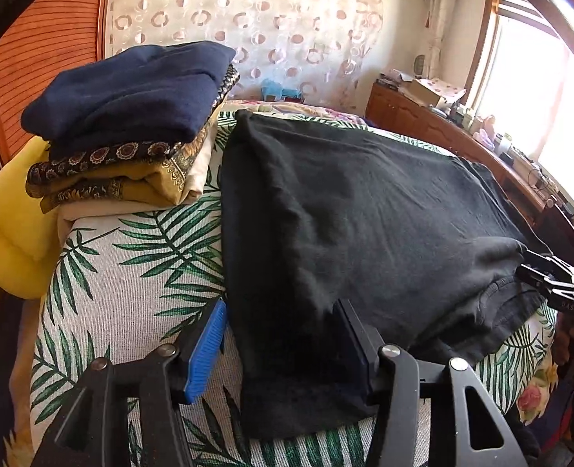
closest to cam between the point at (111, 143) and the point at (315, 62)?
the point at (111, 143)
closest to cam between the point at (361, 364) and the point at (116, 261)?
the point at (361, 364)
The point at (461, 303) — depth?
12.3 centimeters
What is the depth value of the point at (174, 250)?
13.1 centimeters
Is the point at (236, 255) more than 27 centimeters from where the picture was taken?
no
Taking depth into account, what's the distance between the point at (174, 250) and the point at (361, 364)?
11.5 centimeters
